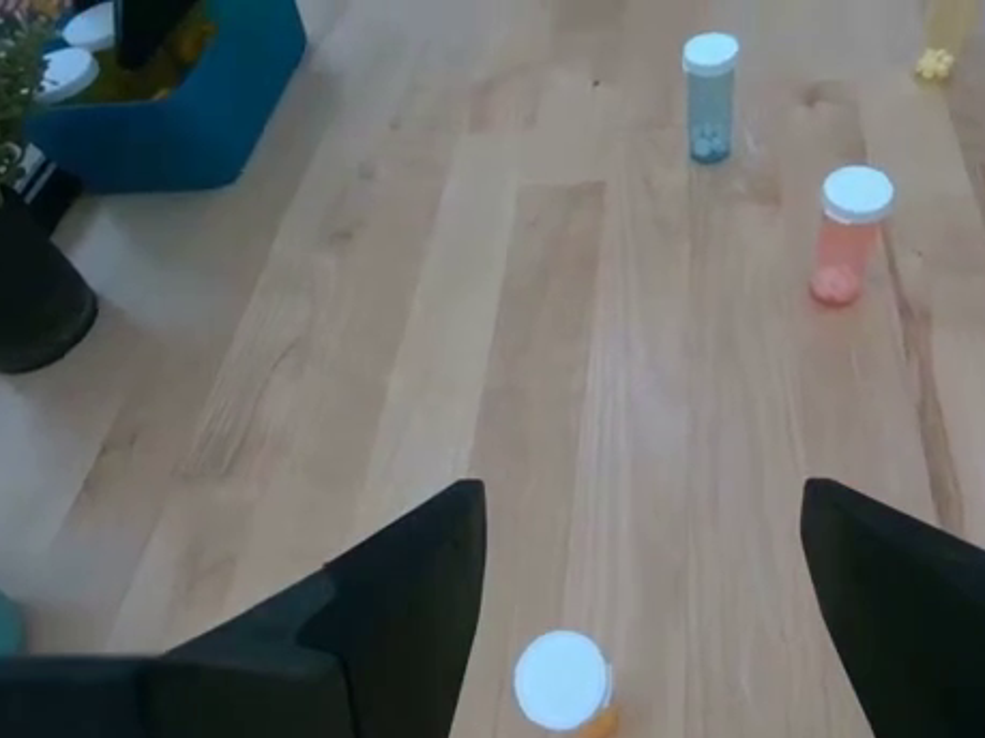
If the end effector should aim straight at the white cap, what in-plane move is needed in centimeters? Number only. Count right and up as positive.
[-1.6, -8.4]
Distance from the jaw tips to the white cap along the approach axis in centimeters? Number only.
5.4
